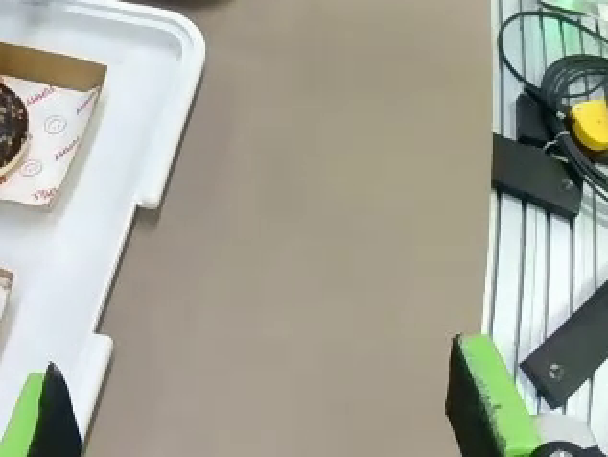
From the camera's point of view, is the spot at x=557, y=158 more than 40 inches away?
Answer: no
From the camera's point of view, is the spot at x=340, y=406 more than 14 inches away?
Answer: yes
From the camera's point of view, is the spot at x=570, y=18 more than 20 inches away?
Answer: yes
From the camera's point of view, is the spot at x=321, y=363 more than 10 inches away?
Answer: yes
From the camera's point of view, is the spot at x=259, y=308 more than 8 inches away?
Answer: yes
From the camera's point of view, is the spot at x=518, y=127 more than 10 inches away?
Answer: yes
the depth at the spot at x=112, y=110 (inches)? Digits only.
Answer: 20.8
